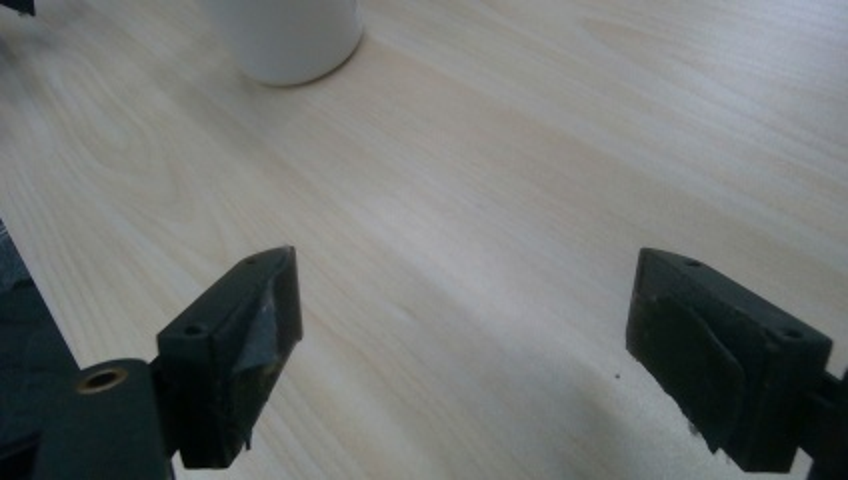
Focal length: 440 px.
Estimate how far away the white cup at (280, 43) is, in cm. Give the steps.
Real size ≈ 6.2 cm
Edge pixels: (225, 43), (357, 43)
Apparent size = 357 − 225 = 132 px
Depth = focal length × real size / apparent size = 440 × 6.2 / 132 = 20.7 cm
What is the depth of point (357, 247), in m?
0.166
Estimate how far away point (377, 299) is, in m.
0.154
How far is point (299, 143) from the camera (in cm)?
19.9
